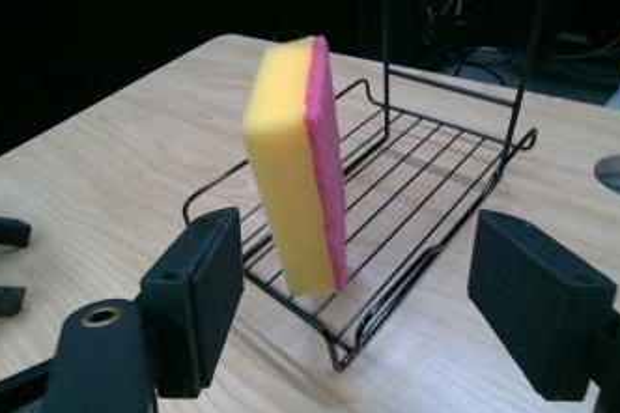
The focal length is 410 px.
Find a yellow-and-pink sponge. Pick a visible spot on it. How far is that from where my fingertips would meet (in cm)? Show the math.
Where the fingertips would meet: pixel (356, 247), depth: about 11.2 cm
Yellow-and-pink sponge: pixel (297, 169), depth: about 15.4 cm
Forward = object depth - fingertip depth = 15.4 - 11.2 = 4.2 cm
Right of the fingertips: about -1.9 cm
Down from the fingertips: about -2.7 cm
Distance = sqrt(forward^2 + right^2 + down^2) = sqrt(4.2^2 + (-1.9)^2 + (-2.7)^2) = 5.3 cm
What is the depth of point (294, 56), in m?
0.17
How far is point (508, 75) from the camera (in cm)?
164.6
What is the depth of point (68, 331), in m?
0.06
